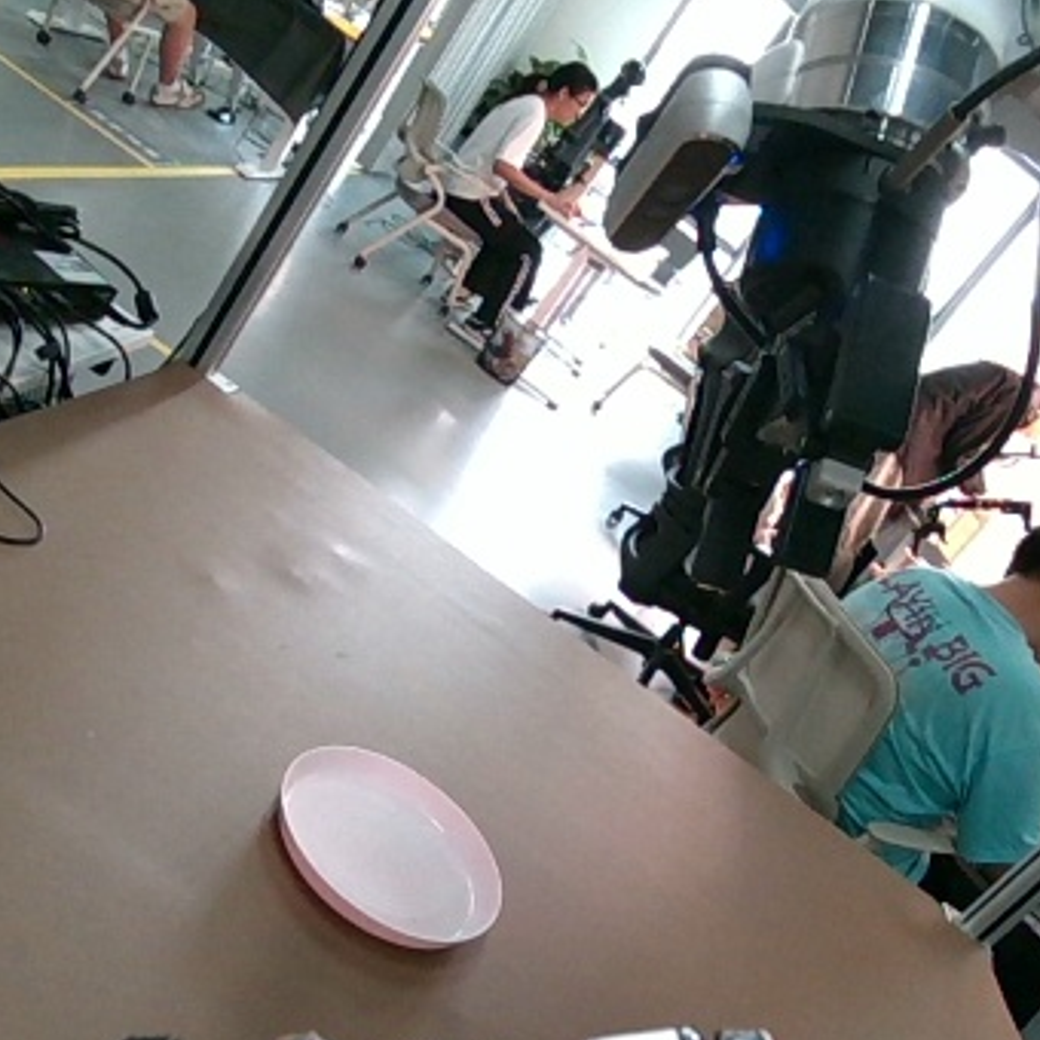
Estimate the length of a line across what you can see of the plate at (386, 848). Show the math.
Real size ≈ 18.1 cm
Edges: (292, 767), (482, 931)
Size in the image = √((482 − 292)² + (931 − 767)²) = 251 px
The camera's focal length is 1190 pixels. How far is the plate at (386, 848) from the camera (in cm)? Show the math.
Depth = focal length × real size / size in the image = 1190 × 18.1 / 251 = 85.8 cm
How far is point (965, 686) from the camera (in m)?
1.947
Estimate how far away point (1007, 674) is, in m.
1.960
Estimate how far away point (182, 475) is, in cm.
114.2
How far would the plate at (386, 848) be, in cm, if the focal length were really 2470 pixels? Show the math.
Depth = focal length × real size / size in the image = 2470 × 18.1 / 251 = 178.1 cm
